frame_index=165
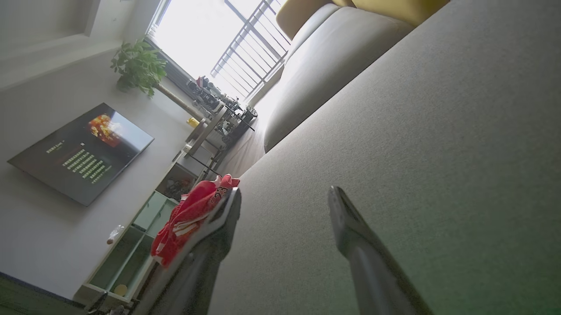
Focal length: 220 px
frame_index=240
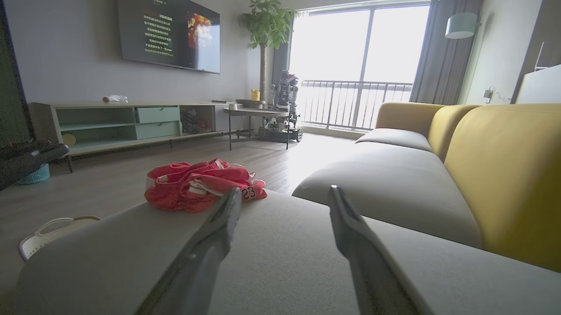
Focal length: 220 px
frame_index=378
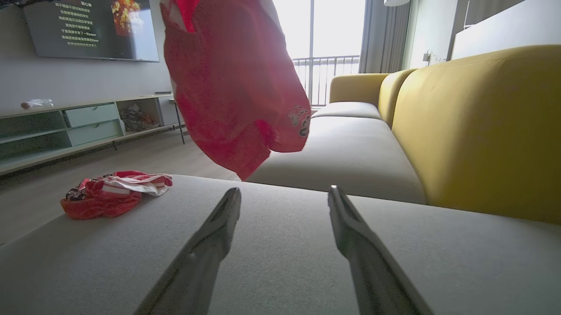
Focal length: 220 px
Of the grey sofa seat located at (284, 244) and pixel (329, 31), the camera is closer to the grey sofa seat located at (284, 244).
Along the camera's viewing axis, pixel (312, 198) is 0.4 metres out.
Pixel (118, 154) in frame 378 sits 2.1 metres from the camera.
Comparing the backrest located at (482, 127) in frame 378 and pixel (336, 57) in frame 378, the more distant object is pixel (336, 57) in frame 378.
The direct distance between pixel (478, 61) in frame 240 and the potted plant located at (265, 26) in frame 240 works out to 2.7 metres.
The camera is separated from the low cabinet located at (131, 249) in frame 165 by 1.9 metres.
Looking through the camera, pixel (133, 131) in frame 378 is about 2.2 metres away.
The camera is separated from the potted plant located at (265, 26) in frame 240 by 3.2 metres.
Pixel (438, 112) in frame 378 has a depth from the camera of 0.6 metres.
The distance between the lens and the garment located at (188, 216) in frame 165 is 0.5 metres.
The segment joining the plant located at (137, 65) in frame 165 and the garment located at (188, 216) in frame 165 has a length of 3.4 metres.
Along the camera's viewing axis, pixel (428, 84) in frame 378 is 0.7 metres out.
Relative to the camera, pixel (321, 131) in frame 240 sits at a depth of 3.8 metres.
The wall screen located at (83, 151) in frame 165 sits 2.1 metres from the camera.
